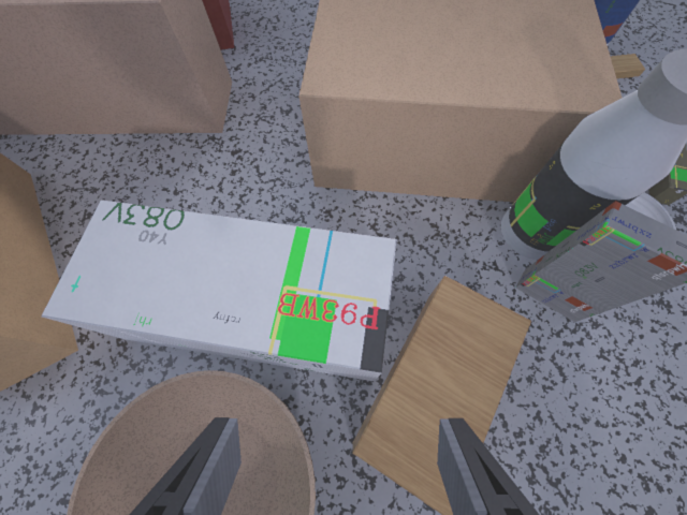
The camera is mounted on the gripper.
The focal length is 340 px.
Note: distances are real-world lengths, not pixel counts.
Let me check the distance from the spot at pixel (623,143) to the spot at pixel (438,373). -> 15cm.
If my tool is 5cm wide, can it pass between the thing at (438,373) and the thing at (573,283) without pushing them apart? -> No.
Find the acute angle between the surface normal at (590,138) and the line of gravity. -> 68 degrees.
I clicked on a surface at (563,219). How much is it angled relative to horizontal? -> 90 degrees.
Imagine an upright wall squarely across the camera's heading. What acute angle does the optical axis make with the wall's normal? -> 67 degrees.
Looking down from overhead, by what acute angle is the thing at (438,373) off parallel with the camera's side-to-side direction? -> 59 degrees.
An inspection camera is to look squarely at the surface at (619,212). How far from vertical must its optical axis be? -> 1 degree.
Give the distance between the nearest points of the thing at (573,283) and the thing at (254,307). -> 10cm.
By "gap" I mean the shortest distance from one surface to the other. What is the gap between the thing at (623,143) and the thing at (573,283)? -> 1cm.
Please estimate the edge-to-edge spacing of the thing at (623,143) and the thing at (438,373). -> 7cm.
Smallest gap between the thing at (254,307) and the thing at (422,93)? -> 8cm.
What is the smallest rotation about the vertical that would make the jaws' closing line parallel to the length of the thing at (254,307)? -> 9 degrees.
